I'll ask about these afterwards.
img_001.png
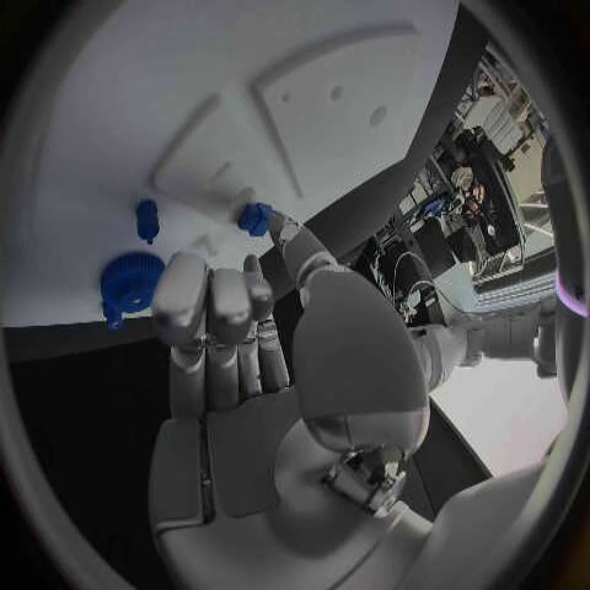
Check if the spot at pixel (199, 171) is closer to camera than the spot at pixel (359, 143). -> yes
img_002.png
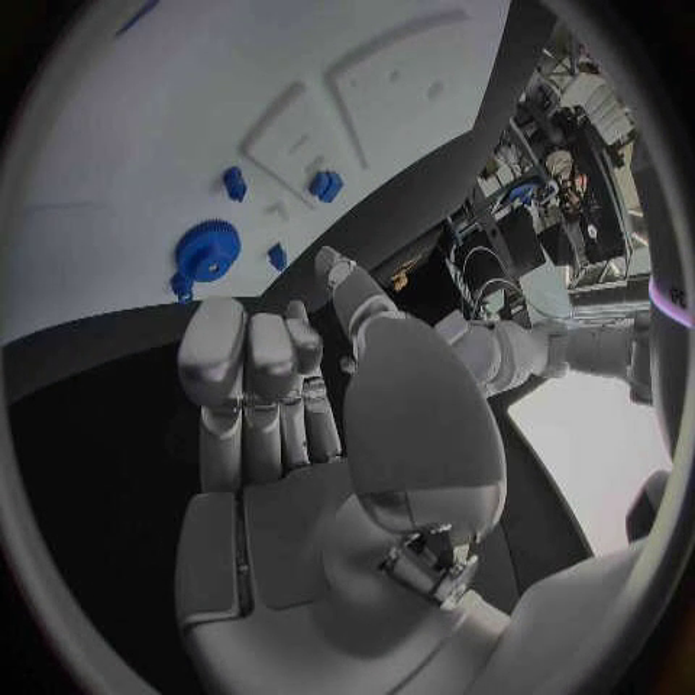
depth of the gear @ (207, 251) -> Roughly 132 millimeters from the viewpoint.
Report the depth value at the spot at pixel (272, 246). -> It's roughly 216 millimeters from the lens.
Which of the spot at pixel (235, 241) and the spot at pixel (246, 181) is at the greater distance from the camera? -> Probably the spot at pixel (235, 241).
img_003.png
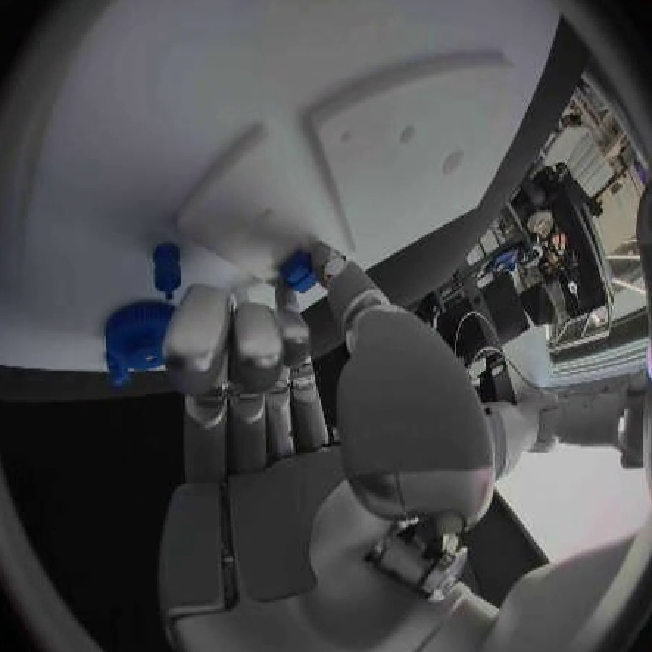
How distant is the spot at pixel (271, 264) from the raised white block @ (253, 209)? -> Approximately 42 millimeters.
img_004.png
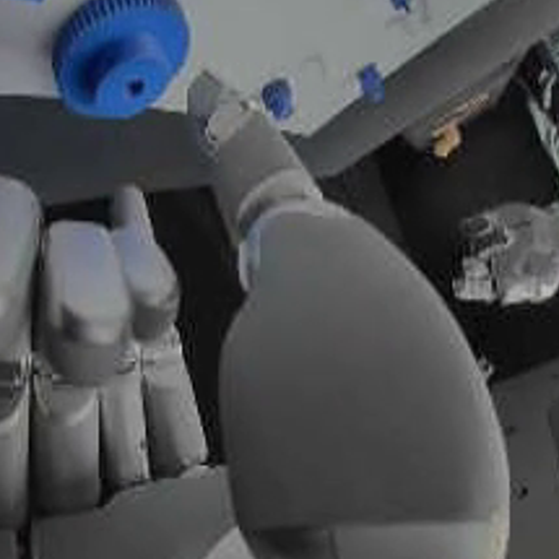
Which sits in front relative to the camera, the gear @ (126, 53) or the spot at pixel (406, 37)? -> The gear @ (126, 53), it seems.
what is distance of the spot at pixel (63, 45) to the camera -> About 102 millimeters.
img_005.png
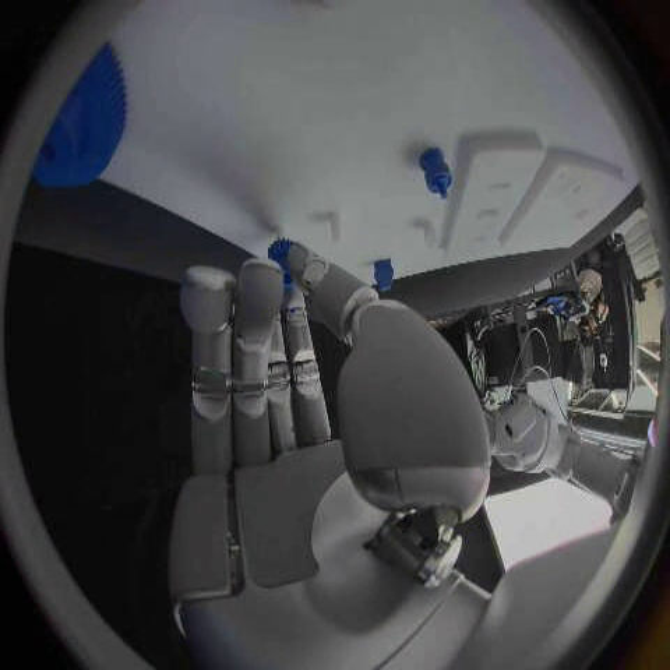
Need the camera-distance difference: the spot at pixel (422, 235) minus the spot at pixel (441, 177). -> Something like 75 millimeters.
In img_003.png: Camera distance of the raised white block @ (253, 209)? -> Around 81 millimeters.
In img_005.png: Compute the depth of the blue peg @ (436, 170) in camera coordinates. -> About 70 millimeters.
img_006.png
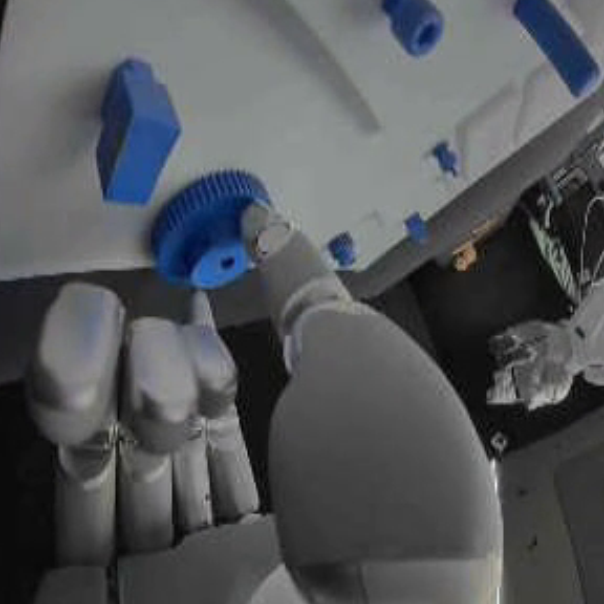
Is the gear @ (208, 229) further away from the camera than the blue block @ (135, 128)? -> yes
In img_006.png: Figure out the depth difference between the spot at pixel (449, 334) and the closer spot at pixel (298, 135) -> It's 2557 millimeters deeper.
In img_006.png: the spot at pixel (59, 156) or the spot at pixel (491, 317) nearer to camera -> The spot at pixel (59, 156), I think.
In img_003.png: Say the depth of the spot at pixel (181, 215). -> Maybe 65 millimeters.
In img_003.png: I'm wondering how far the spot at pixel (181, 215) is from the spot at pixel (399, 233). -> 166 millimeters or so.
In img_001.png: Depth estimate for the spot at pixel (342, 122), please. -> 89 millimeters.
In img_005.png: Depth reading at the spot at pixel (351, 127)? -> Close to 63 millimeters.
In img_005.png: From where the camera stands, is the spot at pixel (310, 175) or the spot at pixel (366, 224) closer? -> The closer one is the spot at pixel (310, 175).
